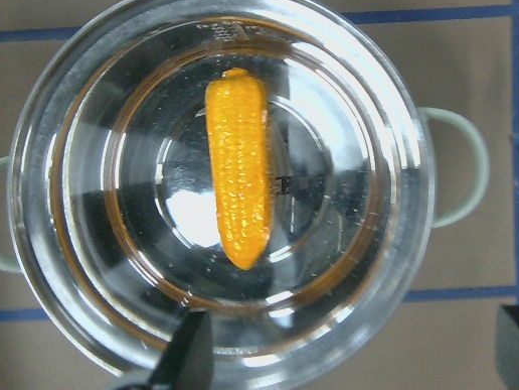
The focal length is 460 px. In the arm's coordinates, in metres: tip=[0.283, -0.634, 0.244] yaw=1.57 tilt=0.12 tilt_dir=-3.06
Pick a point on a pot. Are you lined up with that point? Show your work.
Pot: pixel (111, 199)
Going straight down, the gripper lands at: (335, 231)
Gap right in the picture ≈ -0.156 m
Gap up in the picture ≈ 0.030 m
Picture right, in the arm's axes = (cos(yaw), sin(yaw)) = (cos(1.57), sin(1.57)) = (0.001, 1.000)
Picture up, in the arm's axes = (-sin(yaw), cos(yaw)) = (-1.000, 0.001)
Move = gap right · picture right + gap up · picture up = -0.156 · (0.001, 1.000) + 0.030 · (-1.000, 0.001) = (-0.030, -0.156) m
Target = tip + move = (0.283, -0.634) + (-0.030, -0.156) = (0.253, -0.790) m
Length of the move = √((-0.030)² + (-0.156)²) = 0.159 m
Lined up (within 0.02 m)? 0.159 ≥ 0.02, so no
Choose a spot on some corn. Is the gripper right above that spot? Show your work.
Corn: pixel (236, 97)
Going straight down, the gripper lands at: (335, 231)
Gap right in the picture ≈ -0.063 m
Gap up in the picture ≈ 0.095 m
Picture right, in the arm's axes = (cos(yaw), sin(yaw)) = (cos(1.57), sin(1.57)) = (0.001, 1.000)
Picture up, in the arm's axes = (-sin(yaw), cos(yaw)) = (-1.000, 0.001)
Move = gap right · picture right + gap up · picture up = -0.063 · (0.001, 1.000) + 0.095 · (-1.000, 0.001) = (-0.095, -0.063) m
Target = tip + move = (0.283, -0.634) + (-0.095, -0.063) = (0.188, -0.697) m
Length of the move = √((-0.095)² + (-0.063)²) = 0.114 m
Lined up (within 0.02 m)? 0.114 ≥ 0.02, so no
